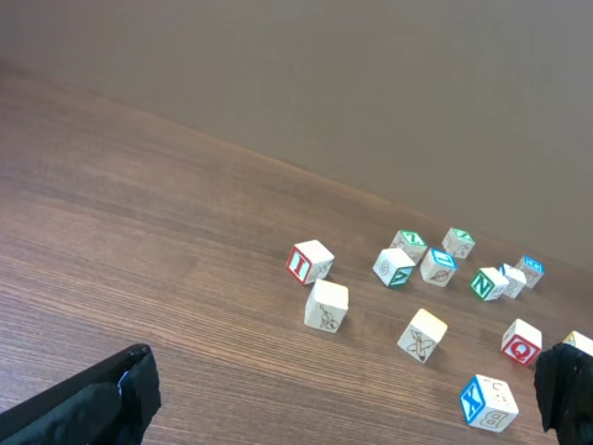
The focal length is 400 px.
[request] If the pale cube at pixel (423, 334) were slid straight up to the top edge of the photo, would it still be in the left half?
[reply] no
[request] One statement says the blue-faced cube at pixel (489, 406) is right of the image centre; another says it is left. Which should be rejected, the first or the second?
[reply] the second
